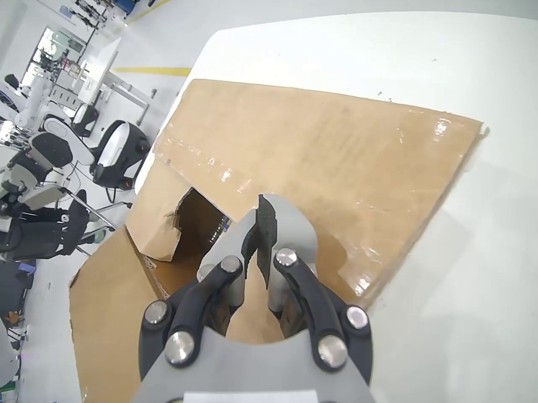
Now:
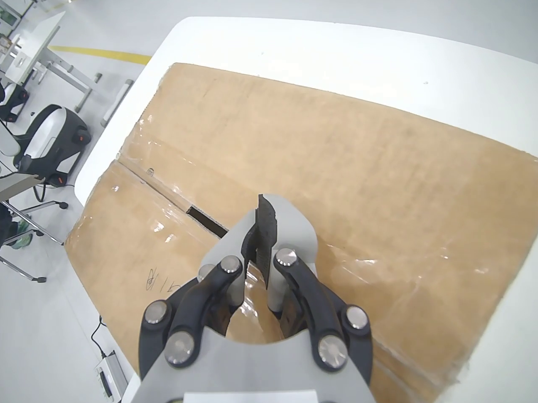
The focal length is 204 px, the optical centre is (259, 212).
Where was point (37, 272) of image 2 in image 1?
hidden
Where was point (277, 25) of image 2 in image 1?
[292, 26]
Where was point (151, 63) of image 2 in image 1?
[189, 76]
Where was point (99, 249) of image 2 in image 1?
[142, 225]
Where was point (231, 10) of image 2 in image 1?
[265, 14]
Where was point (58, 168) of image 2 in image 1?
[125, 174]
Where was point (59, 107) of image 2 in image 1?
[123, 122]
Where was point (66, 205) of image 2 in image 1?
[131, 205]
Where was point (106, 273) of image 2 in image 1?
[145, 242]
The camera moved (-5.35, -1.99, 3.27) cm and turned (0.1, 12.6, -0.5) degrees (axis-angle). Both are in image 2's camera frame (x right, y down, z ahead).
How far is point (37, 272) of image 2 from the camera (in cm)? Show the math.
In image 1: hidden, so can't triangulate
Depth by eye: about 163.2 cm
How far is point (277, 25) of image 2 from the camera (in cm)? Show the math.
In image 1: (292, 26)
Lens distortion: too large to triangulate
Depth by eye: about 39.1 cm
